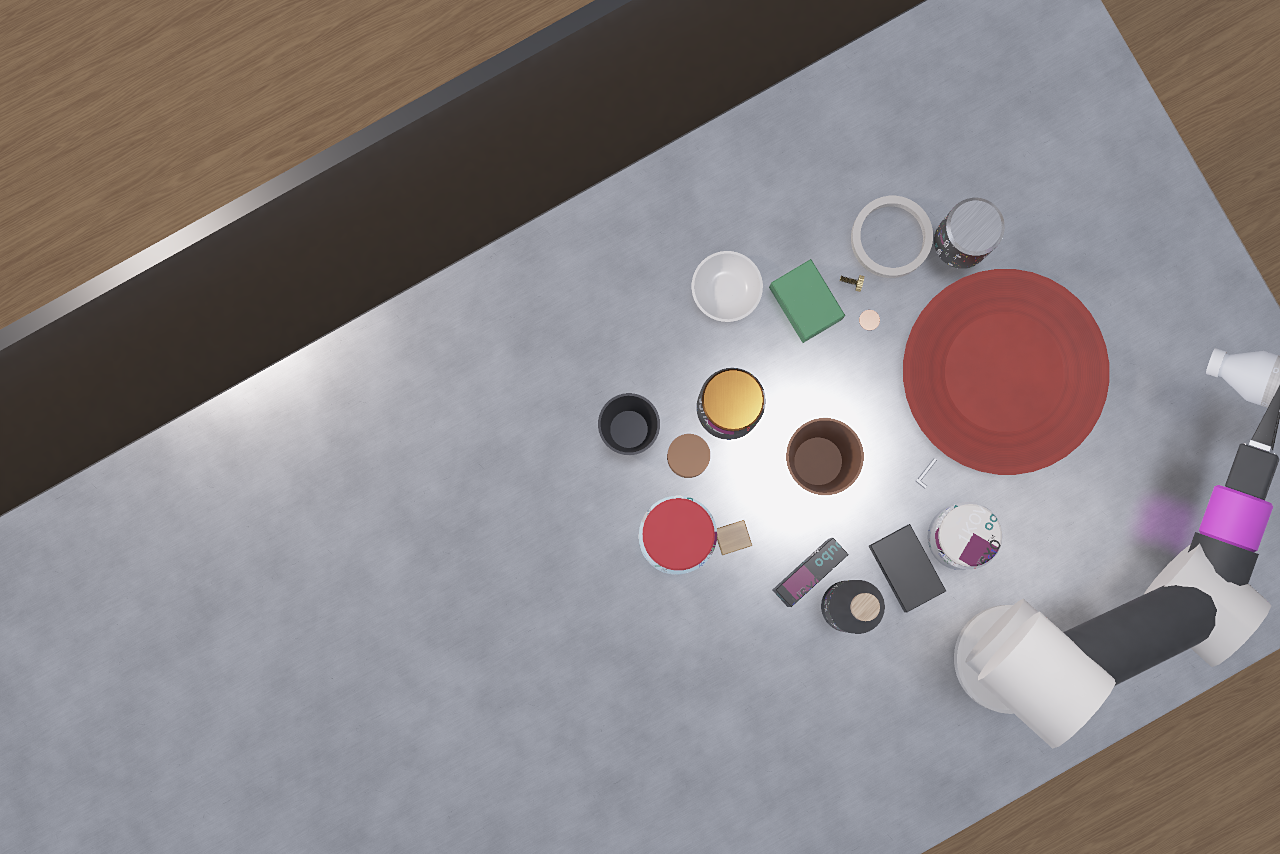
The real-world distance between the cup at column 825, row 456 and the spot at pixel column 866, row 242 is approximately 0.26 meters.
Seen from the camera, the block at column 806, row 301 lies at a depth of 2.87 meters.
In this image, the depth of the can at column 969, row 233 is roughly 2.81 meters.
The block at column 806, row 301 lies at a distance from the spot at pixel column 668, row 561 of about 0.35 meters.
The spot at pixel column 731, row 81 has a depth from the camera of 3.54 meters.
